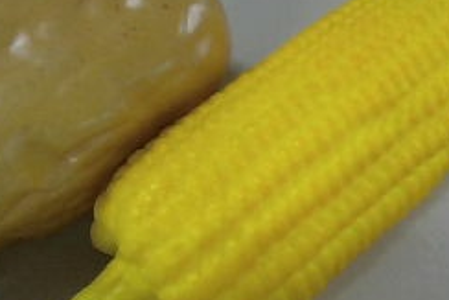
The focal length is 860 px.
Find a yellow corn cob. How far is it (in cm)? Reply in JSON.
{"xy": [229, 221], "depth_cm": 17.9}
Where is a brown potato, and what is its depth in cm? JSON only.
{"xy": [48, 59], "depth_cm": 19.0}
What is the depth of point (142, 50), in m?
0.194
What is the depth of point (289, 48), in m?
0.204
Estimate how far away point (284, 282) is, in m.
0.184
